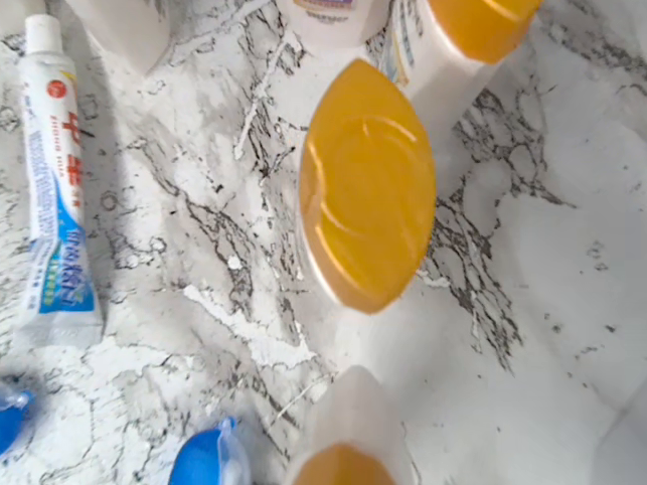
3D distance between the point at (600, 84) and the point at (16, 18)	21 cm
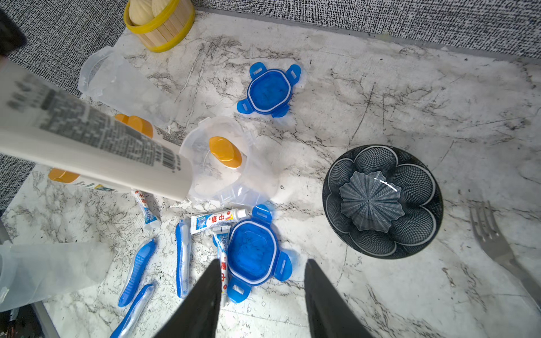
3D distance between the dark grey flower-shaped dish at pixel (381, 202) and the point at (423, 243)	6 cm
